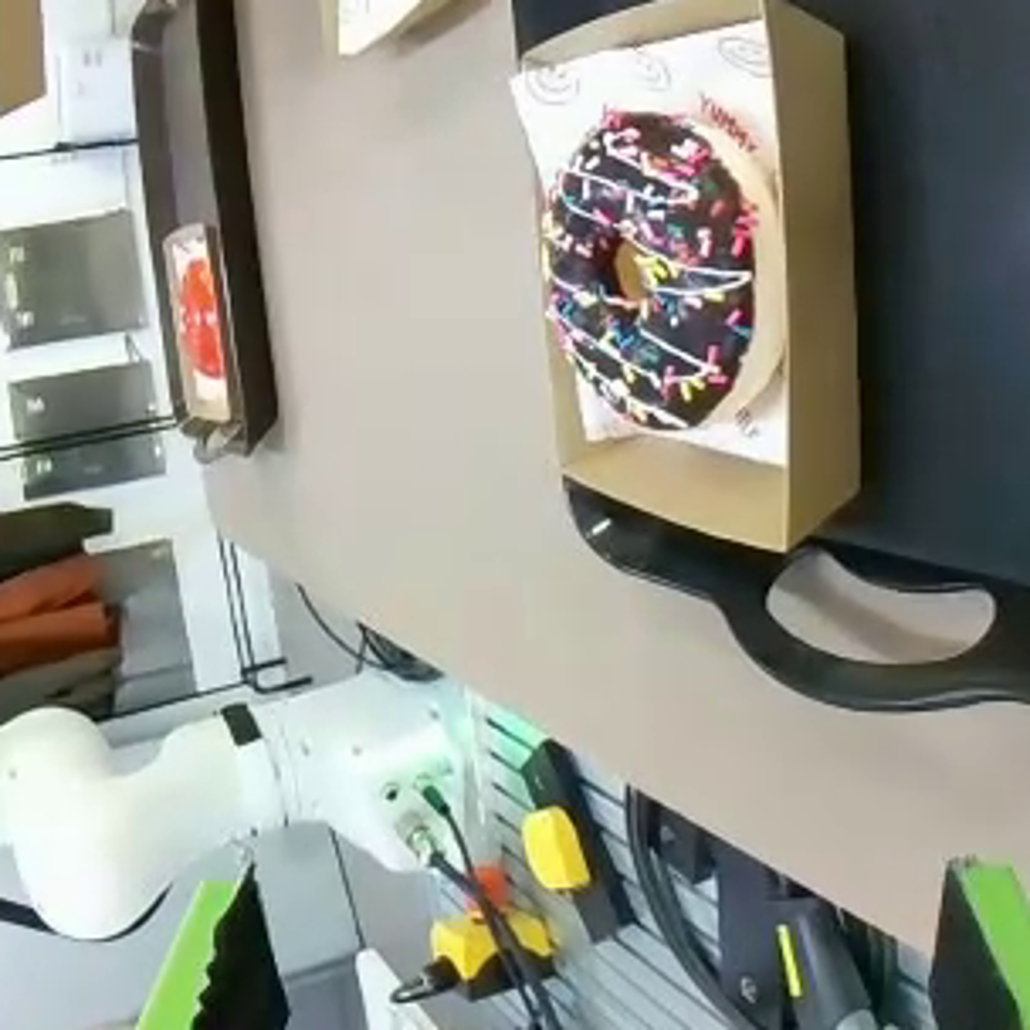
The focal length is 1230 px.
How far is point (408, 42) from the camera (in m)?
0.56
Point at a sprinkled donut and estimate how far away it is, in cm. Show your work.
Pixel: (682, 340)
Edge pixels: (648, 113), (676, 427)
Size in pixels = sqrt((676 - 648)^2 + (427 - 113)^2) = 315 px
Real size ≈ 9.0 cm
Depth = focal length * real size / size in pixels = 1230 * 9.0 / 315 = 35.1 cm
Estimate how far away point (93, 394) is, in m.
3.98
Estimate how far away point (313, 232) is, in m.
0.73
